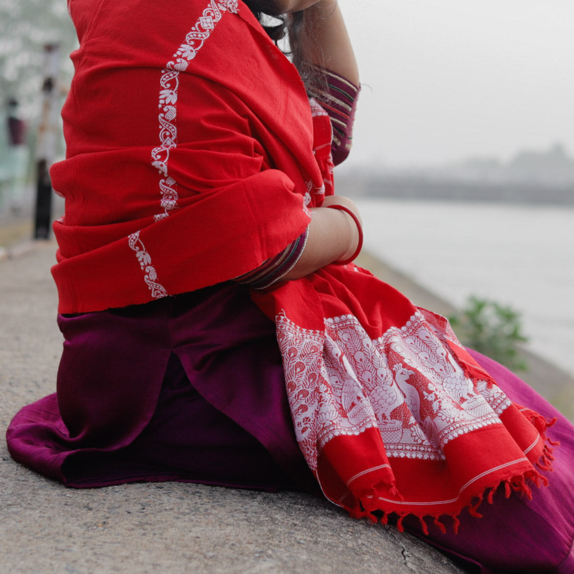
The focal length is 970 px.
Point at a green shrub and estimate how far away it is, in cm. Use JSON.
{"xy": [491, 330], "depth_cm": 284.5}
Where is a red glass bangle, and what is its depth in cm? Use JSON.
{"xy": [359, 234], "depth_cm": 118.9}
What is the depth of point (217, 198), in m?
1.035
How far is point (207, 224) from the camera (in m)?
1.040
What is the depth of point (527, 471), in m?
1.066
